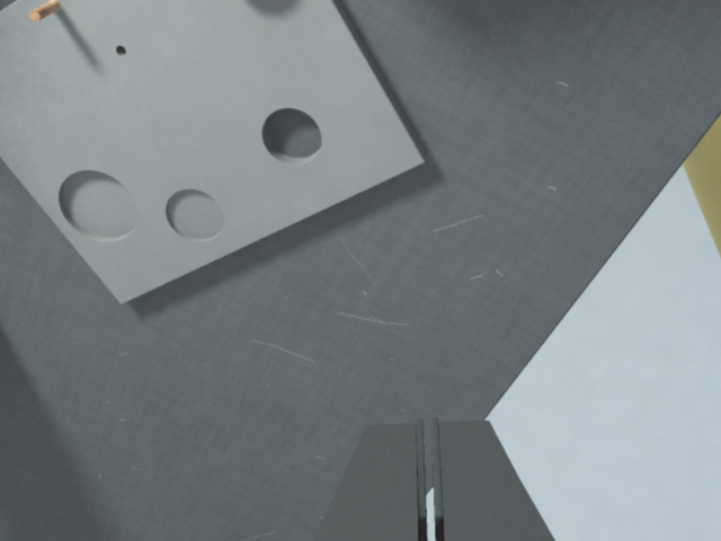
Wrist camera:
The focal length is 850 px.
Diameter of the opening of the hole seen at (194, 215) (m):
0.032
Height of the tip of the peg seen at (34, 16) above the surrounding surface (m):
0.020
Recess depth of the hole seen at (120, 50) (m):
0.007
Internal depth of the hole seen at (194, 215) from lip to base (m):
0.003
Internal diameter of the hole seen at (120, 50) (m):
0.005
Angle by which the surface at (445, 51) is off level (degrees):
0
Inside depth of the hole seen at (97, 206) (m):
0.005
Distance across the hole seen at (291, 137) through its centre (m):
0.030
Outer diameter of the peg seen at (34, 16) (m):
0.005
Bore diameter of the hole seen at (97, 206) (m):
0.043
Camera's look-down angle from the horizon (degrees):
58
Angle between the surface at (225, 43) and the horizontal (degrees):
0
